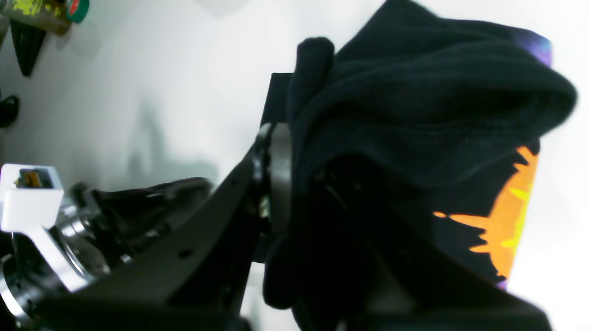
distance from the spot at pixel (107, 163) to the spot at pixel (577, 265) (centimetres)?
Somewhere around 52.5 cm.
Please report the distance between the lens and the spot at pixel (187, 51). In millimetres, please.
It's about 332 mm away.
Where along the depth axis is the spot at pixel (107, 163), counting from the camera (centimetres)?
Somewhere near 38.4 cm.
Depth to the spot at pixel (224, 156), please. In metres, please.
It's roughly 0.292 m from the lens.
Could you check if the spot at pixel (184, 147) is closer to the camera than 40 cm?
Yes.
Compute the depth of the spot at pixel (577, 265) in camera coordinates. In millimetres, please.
I'd estimate 161 mm.
